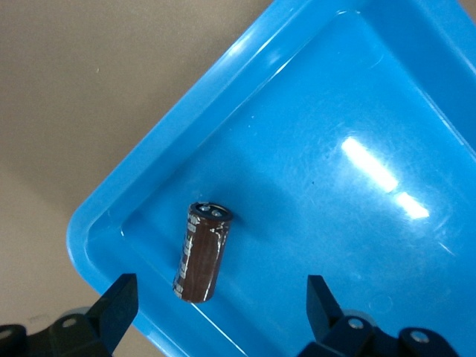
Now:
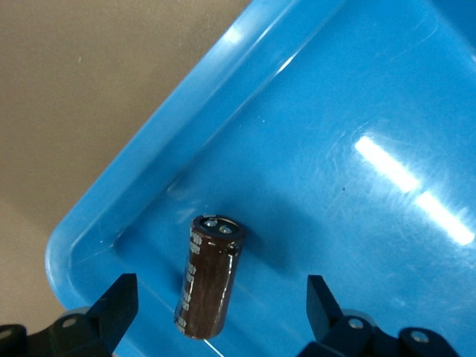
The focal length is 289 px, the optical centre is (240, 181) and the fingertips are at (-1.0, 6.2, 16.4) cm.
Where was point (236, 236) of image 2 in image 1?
[225, 218]
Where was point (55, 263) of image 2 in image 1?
[74, 239]
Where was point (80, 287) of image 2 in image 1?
[95, 259]
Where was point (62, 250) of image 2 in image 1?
[81, 228]
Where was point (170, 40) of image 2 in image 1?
[174, 58]
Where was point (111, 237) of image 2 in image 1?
[121, 219]
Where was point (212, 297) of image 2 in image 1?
[205, 268]
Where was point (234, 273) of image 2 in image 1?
[223, 248]
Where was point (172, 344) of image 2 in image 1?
[170, 309]
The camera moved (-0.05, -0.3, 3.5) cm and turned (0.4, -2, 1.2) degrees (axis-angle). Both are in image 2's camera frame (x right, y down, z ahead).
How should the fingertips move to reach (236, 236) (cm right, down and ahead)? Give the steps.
In image 1: (225, 218)
Lens distortion: small
With the camera's turn undone = (225, 218) rotated by (-0.4, 2, -1.2) degrees = (236, 220)
Disparity in y = 220 − 236 = -16 px
Pixels from centre = 220 − 181 = 39 px
Depth = (focal length × move down − pixels from centre × move ahead) ÷ disparity = (289 × (-0.3) − 39 × 3.5) ÷ (-16) = (-86.7 − 136.5) ÷ (-16) = -223.2 ÷ (-16) = 13.9 cm
Right of the camera = (x − centre x) × depth ÷ focal length = (236 − 240) × 13.9 ÷ 289 = -0.2 cm
Down from the camera = (y − centre y) × depth ÷ focal length = (236 − 181) × 13.9 ÷ 289 = 2.6 cm
From the fingertips = (right, down, depth) − fingertips = (-0.2, 2.6, 13.9) − (-1.0, 6.2, 16.4) = (0.8, -3.6, -2.5) cm
Is that point where the fingertips would close? no
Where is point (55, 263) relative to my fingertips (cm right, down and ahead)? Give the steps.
In image 1: (74, 239)
Lens distortion: small
With the camera's turn undone = (74, 239) rotated by (-0.4, 2, -1.2) degrees = (88, 243)
Disparity in x = 88 − 55 = 33 px
Pixels from centre = 88 − 240 = -152 px
Depth = (focal length × move right − pixels from centre × move ahead) ÷ disparity = (289 × (-0.05) − (-152) × 3.5) ÷ 33 = (-14.45 − (-532)) ÷ 33 = 517.55 ÷ 33 = 15.7 cm
Right of the camera ≈ -10.2 cm
Down from the camera ≈ 4.5 cm
From the fingertips = (right, down, depth) − fingertips = (-10.2, 4.5, 15.7) − (-1.0, 6.2, 16.4) = (-9.2, -1.7, -0.7) cm
Is that point where the fingertips would close? no
